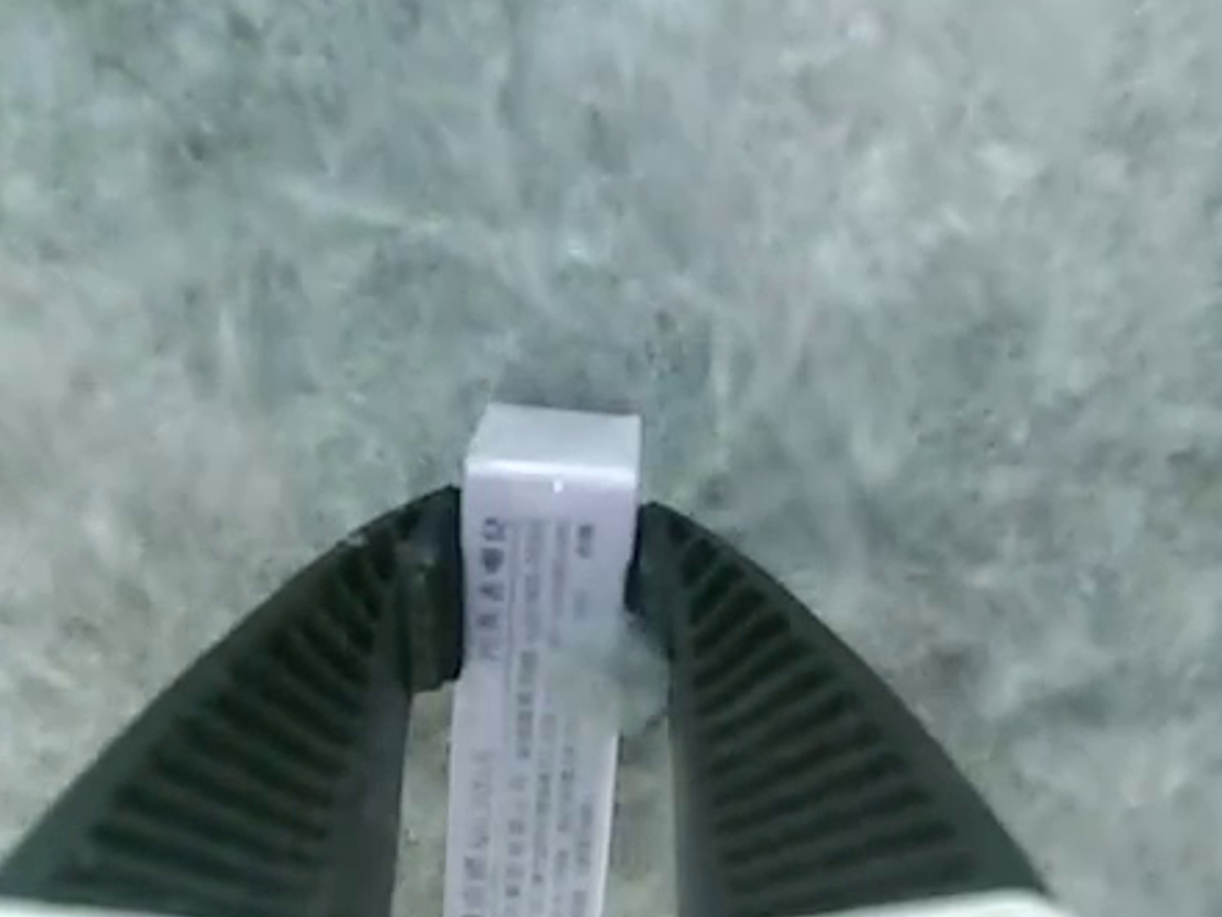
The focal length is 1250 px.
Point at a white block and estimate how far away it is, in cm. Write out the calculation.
Position in the image: (538, 630)
Edges: (454, 701), (618, 708)
Size in pixels = √((618 − 454)² + (708 − 701)²) = 164 px
Physical size ≈ 1.6 cm
Depth = focal length × physical size ÷ size in pixels = 1250 × 1.6 ÷ 164 = 12.2 cm
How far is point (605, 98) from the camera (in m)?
0.12
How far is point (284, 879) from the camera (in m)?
0.08
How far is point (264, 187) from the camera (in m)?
0.13
